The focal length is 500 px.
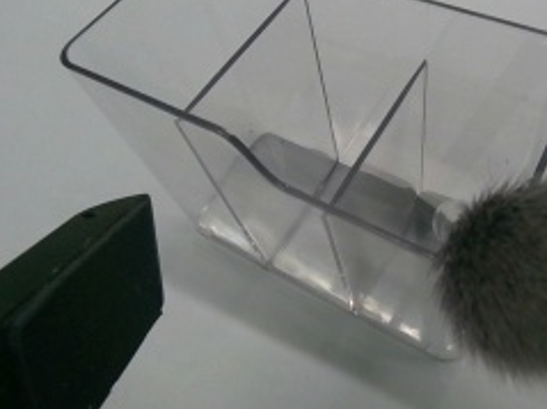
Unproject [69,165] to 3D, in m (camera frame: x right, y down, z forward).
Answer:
(-0.099, -0.020, 0.266)

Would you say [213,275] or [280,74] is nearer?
[280,74]

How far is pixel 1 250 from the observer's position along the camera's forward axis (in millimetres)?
249

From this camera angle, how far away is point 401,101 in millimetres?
141

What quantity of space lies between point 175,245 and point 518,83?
156 mm

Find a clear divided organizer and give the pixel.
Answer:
[328, 97]

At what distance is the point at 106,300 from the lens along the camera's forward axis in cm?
8.1

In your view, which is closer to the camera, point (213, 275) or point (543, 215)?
point (543, 215)

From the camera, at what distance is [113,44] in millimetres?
155

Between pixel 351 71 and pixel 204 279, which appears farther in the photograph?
pixel 204 279

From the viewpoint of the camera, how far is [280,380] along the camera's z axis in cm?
18.7

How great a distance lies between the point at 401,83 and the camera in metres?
0.160

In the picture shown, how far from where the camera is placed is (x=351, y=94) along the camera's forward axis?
182 mm

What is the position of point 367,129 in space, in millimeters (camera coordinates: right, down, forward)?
(38, -31, 198)

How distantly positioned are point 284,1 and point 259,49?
17 millimetres

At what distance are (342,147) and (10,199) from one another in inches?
6.45

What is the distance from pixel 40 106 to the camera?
0.294 m

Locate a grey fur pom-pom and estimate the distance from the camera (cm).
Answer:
(545, 277), 5.7 cm

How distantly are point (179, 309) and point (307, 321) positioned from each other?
53 millimetres
